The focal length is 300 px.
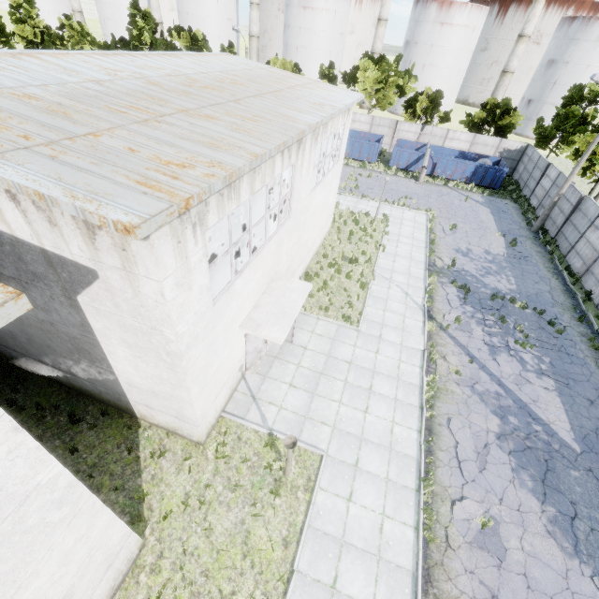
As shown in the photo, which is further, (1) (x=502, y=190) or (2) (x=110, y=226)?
(1) (x=502, y=190)

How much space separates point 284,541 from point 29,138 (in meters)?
10.5

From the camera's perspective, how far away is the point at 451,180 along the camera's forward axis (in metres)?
32.8

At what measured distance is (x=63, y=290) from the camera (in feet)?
21.4

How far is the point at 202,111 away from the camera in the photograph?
8031 millimetres

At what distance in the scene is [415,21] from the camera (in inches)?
2130

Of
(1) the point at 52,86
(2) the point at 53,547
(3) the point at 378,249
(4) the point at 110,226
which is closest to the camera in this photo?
(4) the point at 110,226

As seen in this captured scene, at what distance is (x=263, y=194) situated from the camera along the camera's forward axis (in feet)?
70.5

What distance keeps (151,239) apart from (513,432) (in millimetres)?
13420

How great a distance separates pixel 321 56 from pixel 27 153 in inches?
2884

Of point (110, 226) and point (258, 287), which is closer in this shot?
point (110, 226)

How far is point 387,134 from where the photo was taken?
38250mm

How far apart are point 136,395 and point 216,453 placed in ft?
9.99

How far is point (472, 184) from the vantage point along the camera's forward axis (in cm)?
3172

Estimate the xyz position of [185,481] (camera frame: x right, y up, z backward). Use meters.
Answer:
(-3.35, -5.37, -8.83)

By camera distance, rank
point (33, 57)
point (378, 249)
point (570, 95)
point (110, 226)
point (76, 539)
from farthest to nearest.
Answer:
point (570, 95) → point (378, 249) → point (33, 57) → point (76, 539) → point (110, 226)

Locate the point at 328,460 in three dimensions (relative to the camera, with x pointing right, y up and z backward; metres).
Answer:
(0.92, -5.19, -9.69)

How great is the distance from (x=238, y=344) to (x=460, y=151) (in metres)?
36.9

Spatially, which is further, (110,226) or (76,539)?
(76,539)

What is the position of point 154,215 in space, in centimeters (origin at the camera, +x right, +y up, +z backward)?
(-197, 114, -407)

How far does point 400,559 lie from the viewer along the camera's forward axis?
799 centimetres

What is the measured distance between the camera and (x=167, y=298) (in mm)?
5520

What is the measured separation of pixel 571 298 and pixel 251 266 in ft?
66.0
